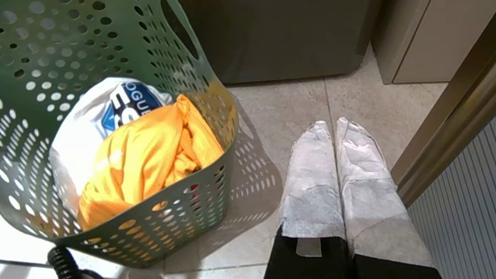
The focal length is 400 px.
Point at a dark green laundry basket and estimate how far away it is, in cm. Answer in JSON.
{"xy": [30, 49], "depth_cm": 60.7}
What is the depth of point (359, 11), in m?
0.735
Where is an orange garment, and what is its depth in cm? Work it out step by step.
Position in the image: (140, 159)
Edges: (79, 192), (207, 122)
Span in the image = sqrt((207 - 79)^2 + (192 - 122)^2) = 146 px
Physical span: about 22.4 cm
Distance = focal length * physical span / span in the image = 400 * 22.4 / 146 = 61.4 cm
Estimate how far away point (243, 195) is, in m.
0.760
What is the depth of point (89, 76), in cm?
70.4
